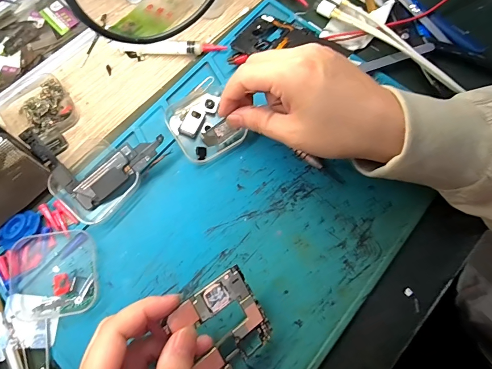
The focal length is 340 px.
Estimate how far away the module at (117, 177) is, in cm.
28.7
